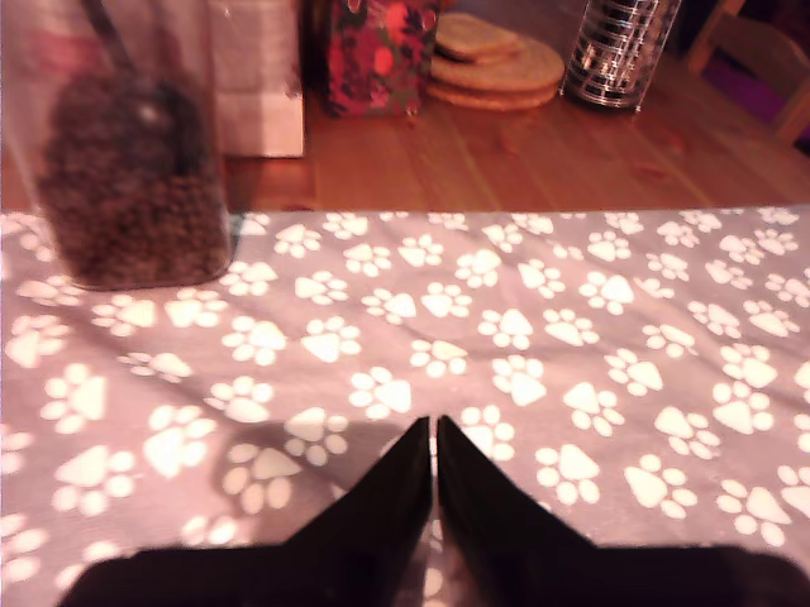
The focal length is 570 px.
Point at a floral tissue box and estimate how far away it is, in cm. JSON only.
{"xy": [381, 41], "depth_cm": 50.4}
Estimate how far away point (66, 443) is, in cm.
25.6
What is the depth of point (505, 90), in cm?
57.2
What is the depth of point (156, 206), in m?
0.301
